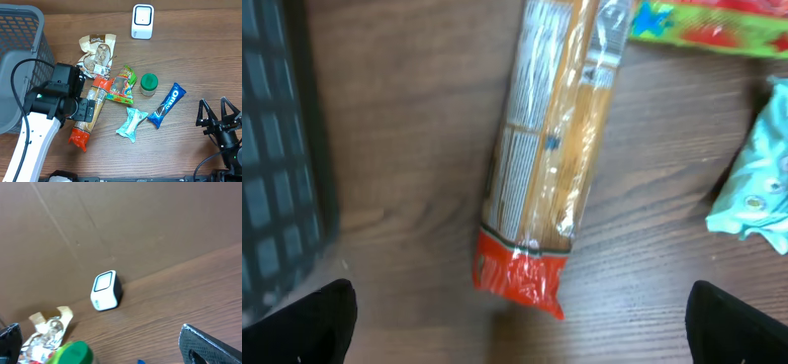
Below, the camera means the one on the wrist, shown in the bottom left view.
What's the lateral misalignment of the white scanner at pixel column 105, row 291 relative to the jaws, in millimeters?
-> right: 16 millimeters
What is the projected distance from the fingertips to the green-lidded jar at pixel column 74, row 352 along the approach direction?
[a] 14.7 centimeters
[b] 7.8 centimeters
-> a
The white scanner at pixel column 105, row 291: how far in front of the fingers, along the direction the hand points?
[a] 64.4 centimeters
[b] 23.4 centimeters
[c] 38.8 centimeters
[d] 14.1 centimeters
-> c
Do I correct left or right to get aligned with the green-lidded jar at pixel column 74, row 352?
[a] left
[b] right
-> a
